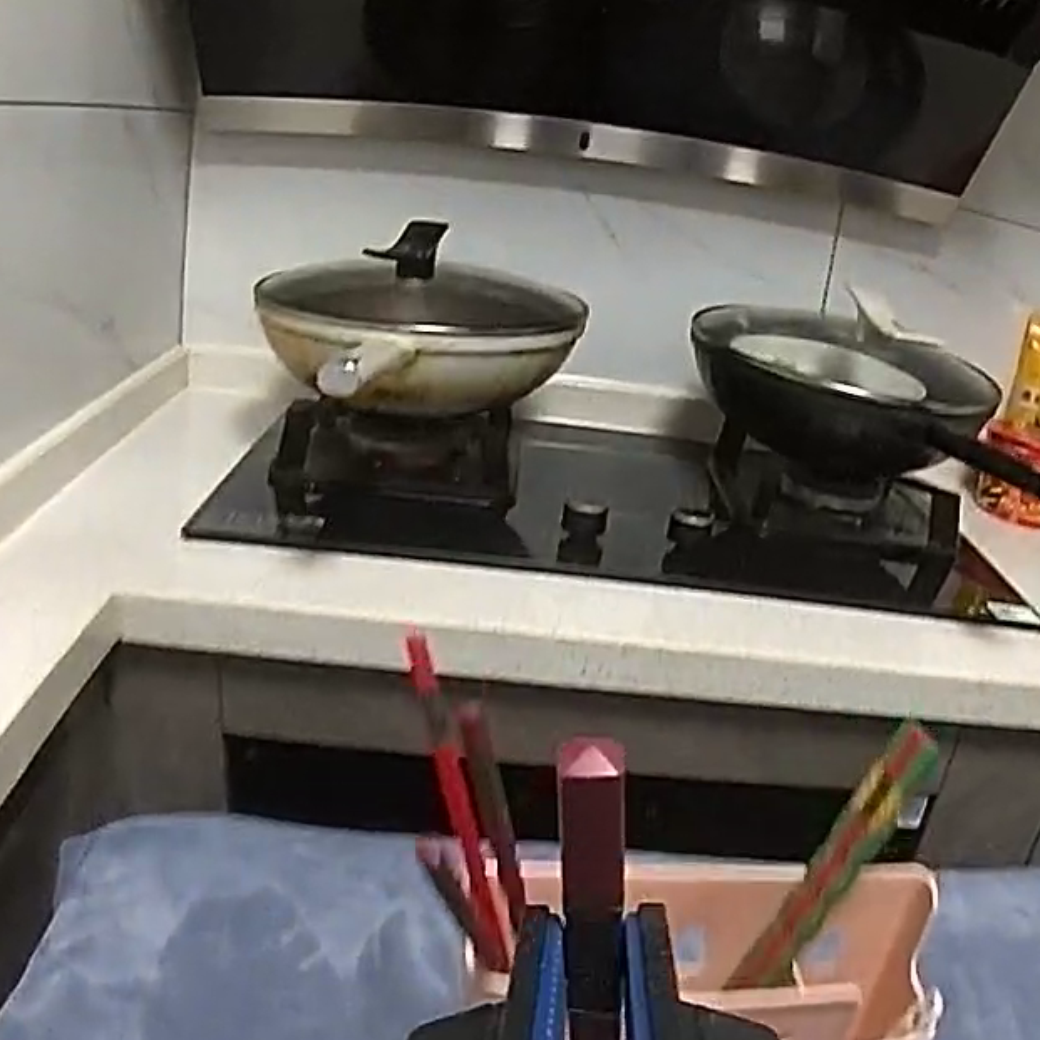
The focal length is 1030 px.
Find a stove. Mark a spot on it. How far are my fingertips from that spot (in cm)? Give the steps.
Where the fingertips would meet: pixel (590, 933), depth: about 13.1 cm
Stove: pixel (491, 488), depth: about 95.6 cm
Ahead = object depth - fingertip depth = 95.6 - 13.1 = 82.5 cm
Right of the fingertips: about -9.4 cm
Down from the fingertips: about -20.1 cm
Straight-line distance = sqrt(ahead^2 + right^2 + down^2) = sqrt(82.5^2 + (-9.4)^2 + (-20.1)^2) = 85.4 cm
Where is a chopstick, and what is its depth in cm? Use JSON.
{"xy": [910, 761], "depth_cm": 36.9}
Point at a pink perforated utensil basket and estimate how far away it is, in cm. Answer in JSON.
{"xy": [854, 1010], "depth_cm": 34.6}
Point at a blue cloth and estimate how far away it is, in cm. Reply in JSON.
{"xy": [231, 980], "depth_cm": 48.2}
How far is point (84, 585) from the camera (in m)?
0.701
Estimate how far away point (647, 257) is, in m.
1.177
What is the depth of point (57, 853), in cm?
65.4
